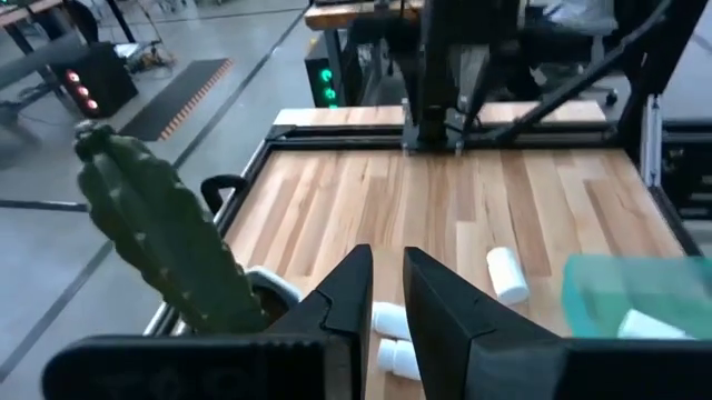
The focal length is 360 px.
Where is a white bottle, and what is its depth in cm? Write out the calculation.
Pixel: (396, 351)
Endpoints: (397, 375), (403, 341)
Size in the image = √((403 − 397)² + (375 − 341)²) = 35 px
True size ≈ 3.9 cm
Distance from the camera = focal length × true size / size in the image = 360 × 3.9 / 35 = 40.1 cm
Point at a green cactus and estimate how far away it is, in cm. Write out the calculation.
Pixel: (149, 216)
Endpoints: (130, 263), (200, 207)
Size in the image = √((200 − 130)² + (263 − 207)²) = 90 px
True size ≈ 6.6 cm
Distance from the camera = focal length × true size / size in the image = 360 × 6.6 / 90 = 26.4 cm
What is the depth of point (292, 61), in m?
3.50
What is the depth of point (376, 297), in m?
0.53
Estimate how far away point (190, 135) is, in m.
2.73
